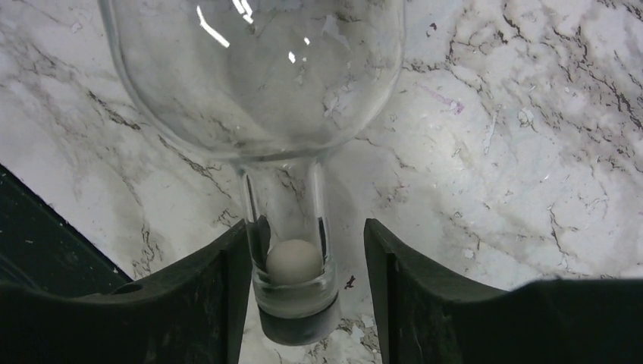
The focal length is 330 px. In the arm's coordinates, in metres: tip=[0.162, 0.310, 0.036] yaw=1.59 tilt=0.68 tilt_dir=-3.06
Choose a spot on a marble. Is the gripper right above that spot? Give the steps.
Marble: pixel (492, 166)
Where the gripper would land: (311, 225)
Offset right in the picture ≈ 0.087 m
Offset up in the picture ≈ 0.023 m
Picture right, in the arm's axes = (cos(yaw), sin(yaw)) = (cos(1.59), sin(1.59)) = (-0.019, 1.000)
Picture up, in the arm's axes = (-sin(yaw), cos(yaw)) = (-1.000, -0.019)
Move = offset right × picture right + offset up × picture up = 0.087 × (-0.019, 1.000) + 0.023 × (-1.000, -0.019) = (-0.025, 0.087) m
Goal = tip + move = (0.162, 0.310) + (-0.025, 0.087) = (0.137, 0.397) m
Length of the move = √((-0.025)² + 0.087²) = 0.091 m
Lined up (within 0.02 m)? 0.091 ≥ 0.02, so no
